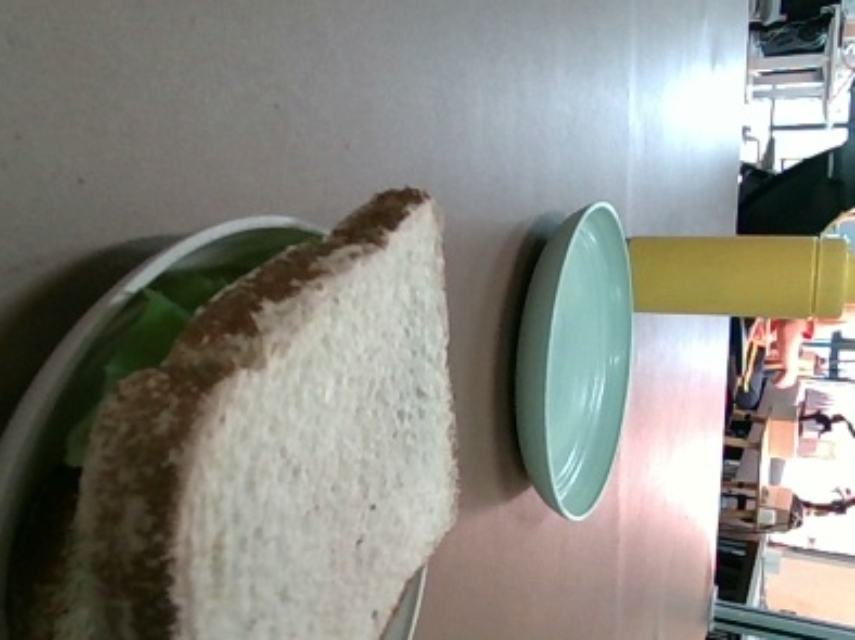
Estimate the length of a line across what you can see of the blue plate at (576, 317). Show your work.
True size ≈ 19.6 cm
Edges: (566, 517), (581, 211)
Apparent size = √((581 − 566)² + (517 − 211)²) = 306 px
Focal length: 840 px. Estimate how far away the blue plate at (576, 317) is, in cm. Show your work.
Depth = focal length × true size / apparent size = 840 × 19.6 / 306 = 53.8 cm
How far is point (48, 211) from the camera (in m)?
0.195
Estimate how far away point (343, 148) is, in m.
0.306
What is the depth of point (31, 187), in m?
0.189
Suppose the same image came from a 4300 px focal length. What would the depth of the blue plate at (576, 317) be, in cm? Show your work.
Depth = focal length × true size / apparent size = 4300 × 19.6 / 306 = 275.4 cm
